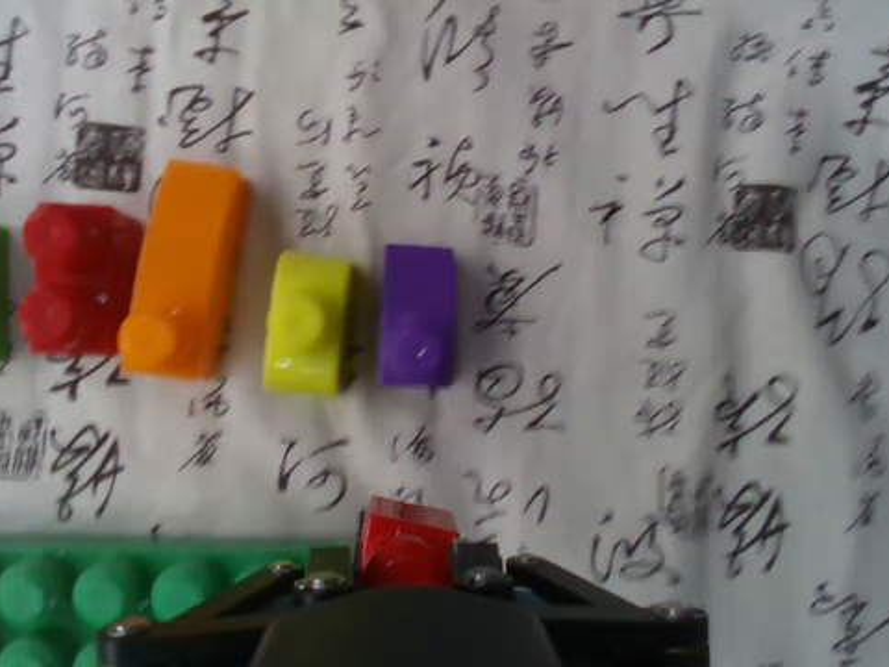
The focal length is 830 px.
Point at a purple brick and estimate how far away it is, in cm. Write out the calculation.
Pixel: (419, 315)
Edge pixels: (383, 314), (457, 317)
Apparent span = √((457 - 383)² + (317 - 314)²) = 74 px
Actual span ≈ 3.1 cm
Distance = focal length · actual span / apparent span = 830 · 3.1 / 74 = 34.8 cm
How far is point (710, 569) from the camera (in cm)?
38.1
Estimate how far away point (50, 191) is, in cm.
38.1
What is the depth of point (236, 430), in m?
0.378
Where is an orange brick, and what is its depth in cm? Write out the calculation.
Pixel: (176, 323)
Edge pixels: (139, 262), (231, 280)
Apparent span = √((231 - 139)² + (280 - 262)²) = 94 px
Actual span ≈ 3.9 cm
Distance = focal length · actual span / apparent span = 830 · 3.9 / 94 = 34.4 cm
